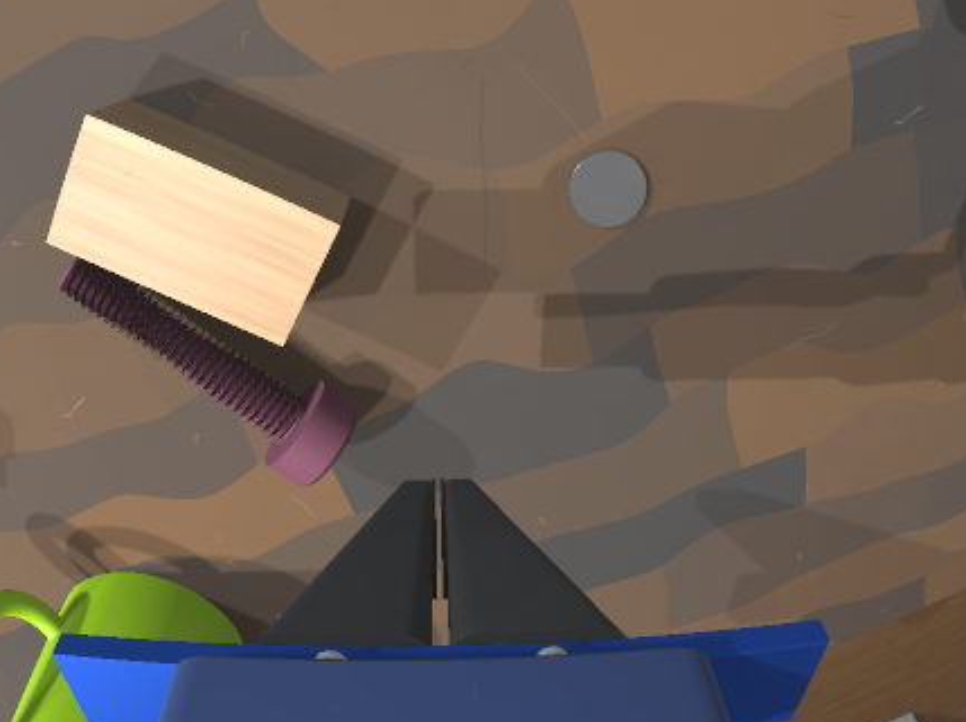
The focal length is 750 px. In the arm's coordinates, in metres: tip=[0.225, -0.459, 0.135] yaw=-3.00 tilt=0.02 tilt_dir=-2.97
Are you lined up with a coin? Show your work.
Coin: at (606, 187)
Spot straight below the gripper: (431, 359)
Error right in the picture ~ 0.050 m
Error up in the picture ~ 0.053 m
Picture right, in the arm's axes = (cos(yaw), sin(yaw)) = (cos(-3.00), sin(-3.00)) = (-0.990, -0.141)
Picture up, in the arm's axes = (-sin(yaw), cos(yaw)) = (0.141, -0.990)
Move = error right * picture right + error up * picture up = 0.050 * (-0.990, -0.141) + 0.053 * (0.141, -0.990) = (-0.042, -0.060) m
New position = tip + move = (0.225, -0.459) + (-0.042, -0.060) = (0.183, -0.519) m
Distance to move = sqrt((-0.042)**2 + (-0.060)**2) = 0.073 m
Lined up (within 0.02 m)? 0.073 >= 0.02, so no
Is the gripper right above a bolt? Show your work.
Bolt: at (233, 381)
Spot straight below the gripper: (431, 359)
Error right in the picture ~ -0.056 m
Error up in the picture ~ 0.005 m (as if seen from straight overhead; perspective puts the point's pixel below the landing spot)
Picture right, in the arm's axes = (cos(yaw), sin(yaw)) = (cos(-3.00), sin(-3.00)) = (-0.990, -0.141)
Picture up, in the arm's axes = (-sin(yaw), cos(yaw)) = (0.141, -0.990)
Move = error right * picture right + error up * picture up = -0.056 * (-0.990, -0.141) + 0.005 * (0.141, -0.990) = (0.056, 0.003) m
New position = tip + move = (0.225, -0.459) + (0.056, 0.003) = (0.281, -0.456) m
Distance to move = sqrt(0.056**2 + 0.003**2) = 0.056 m
Lined up (within 0.02 m)? 0.056 >= 0.02, so no
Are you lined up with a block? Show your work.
Block: at (194, 217)
Spot straight below the gripper: (431, 359)
Error right in the picture ~ -0.058 m
Error up in the picture ~ 0.056 m
Picture right, in the arm's axes = (cos(yaw), sin(yaw)) = (cos(-3.00), sin(-3.00)) = (-0.990, -0.141)
Picture up, in the arm's axes = (-sin(yaw), cos(yaw)) = (0.141, -0.990)
Move = error right * picture right + error up * picture up = -0.058 * (-0.990, -0.141) + 0.056 * (0.141, -0.990) = (0.065, -0.047) m
New position = tip + move = (0.225, -0.459) + (0.065, -0.047) = (0.290, -0.506) m
Distance to move = sqrt(0.065**2 + (-0.047)**2) = 0.080 m
Lined up (within 0.02 m)? 0.080 >= 0.02, so no
